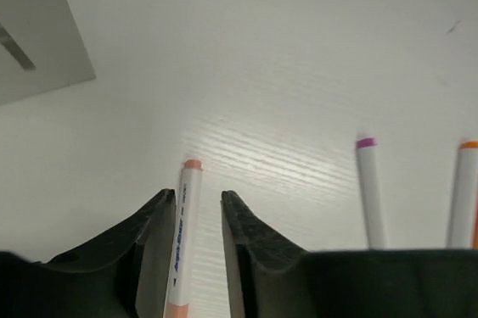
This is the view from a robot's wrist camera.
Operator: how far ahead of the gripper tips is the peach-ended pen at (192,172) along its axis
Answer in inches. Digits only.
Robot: 2.1
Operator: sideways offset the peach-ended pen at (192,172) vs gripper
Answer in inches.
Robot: left by 0.2
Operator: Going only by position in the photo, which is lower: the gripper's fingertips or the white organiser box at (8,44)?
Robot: the gripper's fingertips
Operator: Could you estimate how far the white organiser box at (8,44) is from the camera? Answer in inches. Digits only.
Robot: 6.0
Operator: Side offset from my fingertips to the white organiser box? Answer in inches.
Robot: left by 3.4
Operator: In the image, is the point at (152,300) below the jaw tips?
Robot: yes
